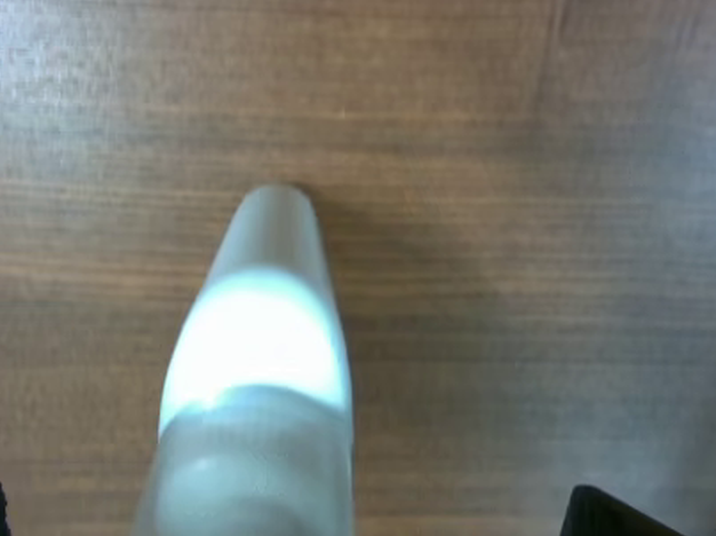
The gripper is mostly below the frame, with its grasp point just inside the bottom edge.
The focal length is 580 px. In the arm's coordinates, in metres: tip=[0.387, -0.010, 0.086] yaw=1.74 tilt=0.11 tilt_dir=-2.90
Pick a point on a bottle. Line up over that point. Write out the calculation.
Bottle: pixel (235, 391)
Going straight down, the gripper lands at: (290, 311)
Gap right in the picture ≈ -0.007 m
Gap up in the picture ≈ 0.024 m, after correcting for the viewing angle (in raw pixels, the point is below the landing spot)
Picture right, in the arm's axes = (cos(yaw), sin(yaw)) = (cos(1.74), sin(1.74)) = (-0.168, 0.986)
Picture up, in the arm's axes = (-sin(yaw), cos(yaw)) = (-0.986, -0.168)
Move = gap right × picture right + gap up × picture up = -0.007 × (-0.168, 0.986) + 0.024 × (-0.986, -0.168) = (-0.022, -0.011) m
New position = tip + move = (0.387, -0.010) + (-0.022, -0.011) = (0.365, -0.021) m
Distance to move = √((-0.022)² + (-0.011)²) = 0.025 m
Already lined up (within 0.02 m)? 0.025 ≥ 0.02, so no
